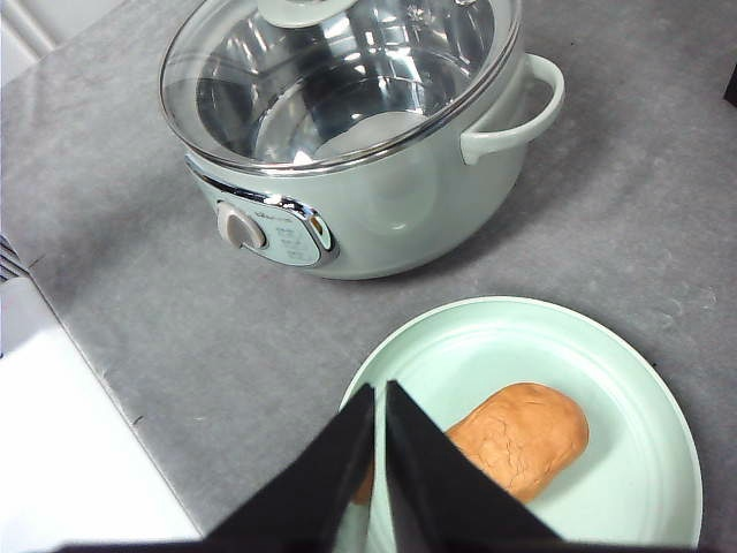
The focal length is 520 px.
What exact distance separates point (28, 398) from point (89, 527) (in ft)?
0.423

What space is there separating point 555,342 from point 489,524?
27.8 centimetres

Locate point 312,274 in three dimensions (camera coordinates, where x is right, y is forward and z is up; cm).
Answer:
(-4.9, 38.5, 0.0)

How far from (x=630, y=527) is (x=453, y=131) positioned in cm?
23.3

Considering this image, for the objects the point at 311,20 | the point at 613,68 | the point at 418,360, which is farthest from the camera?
the point at 613,68

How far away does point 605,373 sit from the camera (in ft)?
1.030

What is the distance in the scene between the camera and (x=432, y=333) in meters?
0.346

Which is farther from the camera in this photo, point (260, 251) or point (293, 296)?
point (293, 296)

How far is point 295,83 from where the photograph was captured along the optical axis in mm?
445

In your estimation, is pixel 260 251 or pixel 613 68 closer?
pixel 260 251

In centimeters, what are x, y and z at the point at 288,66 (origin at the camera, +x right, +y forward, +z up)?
(-7.5, 43.5, 17.4)

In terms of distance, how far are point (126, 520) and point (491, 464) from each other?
0.249 meters

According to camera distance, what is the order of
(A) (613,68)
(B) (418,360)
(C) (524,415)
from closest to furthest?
1. (C) (524,415)
2. (B) (418,360)
3. (A) (613,68)

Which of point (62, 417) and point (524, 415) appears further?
point (62, 417)

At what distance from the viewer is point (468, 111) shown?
0.944ft

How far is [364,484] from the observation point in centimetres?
9.4

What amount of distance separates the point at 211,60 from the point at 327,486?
1.259ft

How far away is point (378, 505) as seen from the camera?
31.6cm

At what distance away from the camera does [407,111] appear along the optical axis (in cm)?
44.9

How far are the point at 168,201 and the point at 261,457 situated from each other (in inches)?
10.66

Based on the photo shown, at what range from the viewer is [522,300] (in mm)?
336

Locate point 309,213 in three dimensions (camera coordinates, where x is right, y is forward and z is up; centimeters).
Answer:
(-4.2, 31.2, 3.7)

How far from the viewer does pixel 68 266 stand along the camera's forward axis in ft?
1.579
